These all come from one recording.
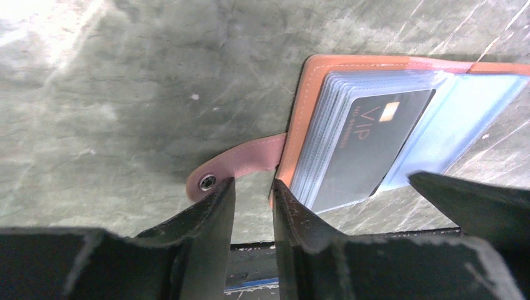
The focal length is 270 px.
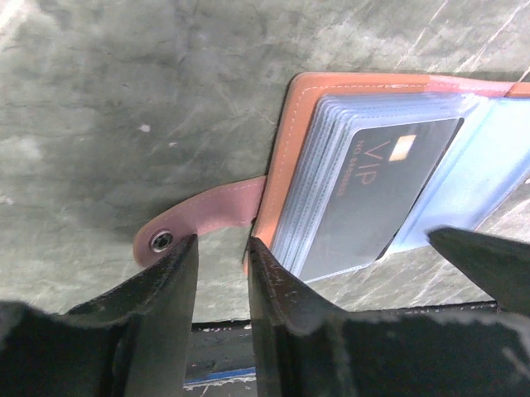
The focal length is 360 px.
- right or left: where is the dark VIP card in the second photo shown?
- Right.
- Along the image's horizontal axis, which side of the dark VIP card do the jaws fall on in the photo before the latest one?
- Left.
